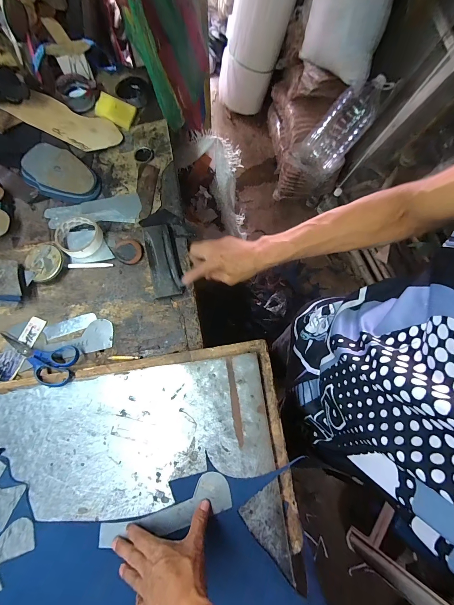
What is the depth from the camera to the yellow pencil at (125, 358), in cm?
49.0
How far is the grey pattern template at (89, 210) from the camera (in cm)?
59.1
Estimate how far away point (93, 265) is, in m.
0.534
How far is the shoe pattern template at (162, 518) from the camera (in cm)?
41.2
